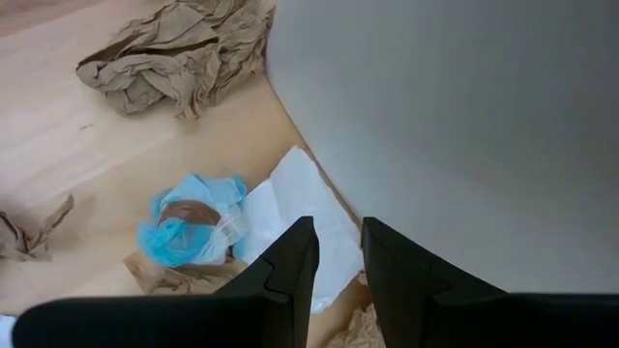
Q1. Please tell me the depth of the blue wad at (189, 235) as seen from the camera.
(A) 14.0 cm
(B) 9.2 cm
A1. A

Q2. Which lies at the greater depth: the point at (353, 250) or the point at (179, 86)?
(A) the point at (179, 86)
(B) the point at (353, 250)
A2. B

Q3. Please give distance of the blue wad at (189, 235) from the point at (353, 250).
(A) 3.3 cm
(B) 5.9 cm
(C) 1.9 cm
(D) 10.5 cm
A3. D

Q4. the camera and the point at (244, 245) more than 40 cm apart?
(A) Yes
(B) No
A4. B

